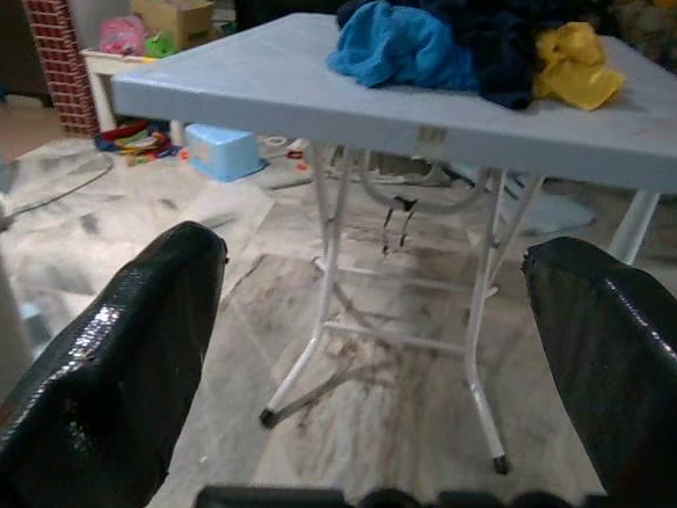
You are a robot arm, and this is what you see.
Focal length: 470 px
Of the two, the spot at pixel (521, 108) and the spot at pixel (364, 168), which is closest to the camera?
The spot at pixel (521, 108), I think.

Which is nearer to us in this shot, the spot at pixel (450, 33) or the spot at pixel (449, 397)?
The spot at pixel (450, 33), by the look of it.

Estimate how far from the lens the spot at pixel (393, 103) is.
It's about 54.1 cm away.

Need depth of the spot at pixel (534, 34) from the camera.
Roughly 58.3 cm.

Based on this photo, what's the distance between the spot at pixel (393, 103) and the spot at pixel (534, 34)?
I'd say 21.4 cm.

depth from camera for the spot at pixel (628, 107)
Around 60.2 cm.

